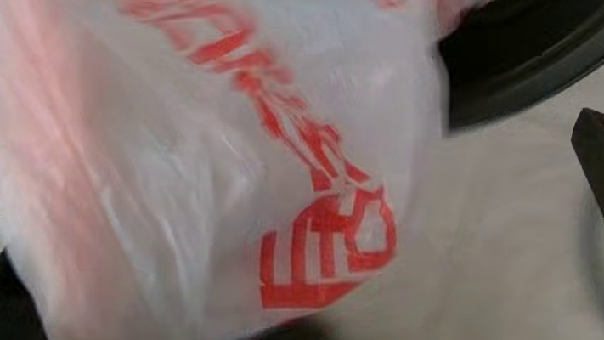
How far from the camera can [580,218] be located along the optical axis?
1.372 feet

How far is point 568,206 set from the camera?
419mm

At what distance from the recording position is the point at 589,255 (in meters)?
0.42

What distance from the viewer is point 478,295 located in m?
0.48

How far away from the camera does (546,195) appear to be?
424 millimetres

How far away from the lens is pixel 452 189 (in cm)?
45.5

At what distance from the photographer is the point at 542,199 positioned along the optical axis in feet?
1.40

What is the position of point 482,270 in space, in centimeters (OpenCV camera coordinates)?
(15.6, 8.7, 46.8)

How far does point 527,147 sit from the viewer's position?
0.42m

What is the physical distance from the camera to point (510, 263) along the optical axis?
0.45 metres
